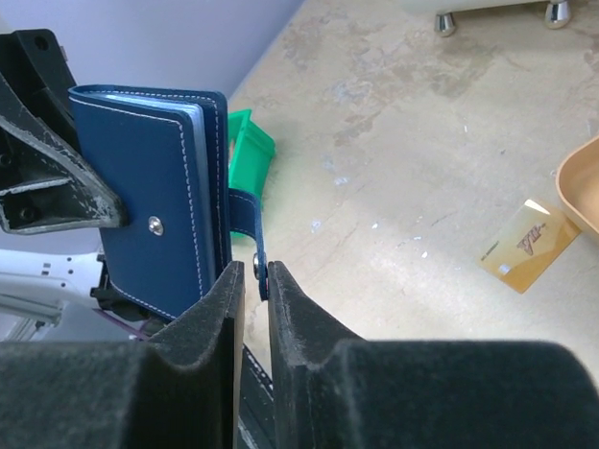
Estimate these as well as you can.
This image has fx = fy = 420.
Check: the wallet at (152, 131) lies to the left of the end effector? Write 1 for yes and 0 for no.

1

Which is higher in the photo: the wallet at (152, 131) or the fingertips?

the wallet at (152, 131)

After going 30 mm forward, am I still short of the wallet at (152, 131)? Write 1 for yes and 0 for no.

1

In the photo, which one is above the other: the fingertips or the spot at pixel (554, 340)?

the fingertips

